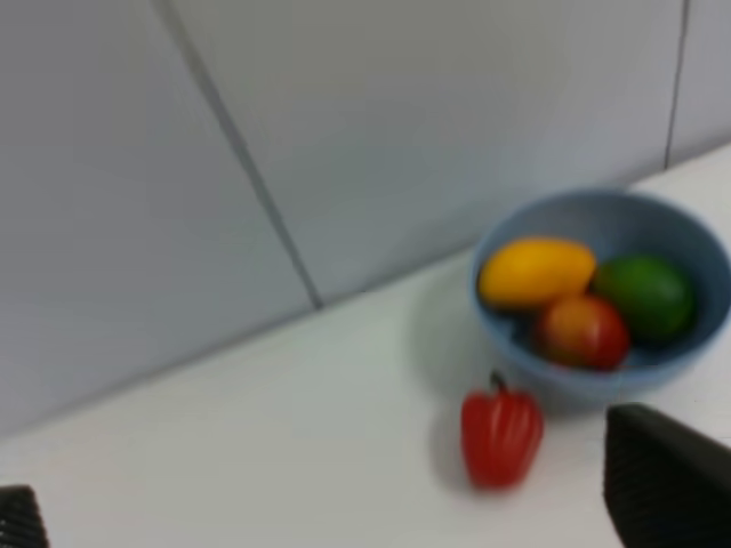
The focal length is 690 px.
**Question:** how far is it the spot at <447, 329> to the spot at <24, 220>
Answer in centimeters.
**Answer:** 32.8 cm

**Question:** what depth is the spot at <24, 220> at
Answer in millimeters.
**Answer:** 456 mm

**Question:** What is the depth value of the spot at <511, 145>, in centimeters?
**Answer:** 56.6 cm

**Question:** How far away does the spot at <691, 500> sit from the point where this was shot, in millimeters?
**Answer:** 109 mm

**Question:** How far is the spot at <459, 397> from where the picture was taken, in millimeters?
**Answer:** 540 mm

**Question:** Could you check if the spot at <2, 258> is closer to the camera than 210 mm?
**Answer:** no

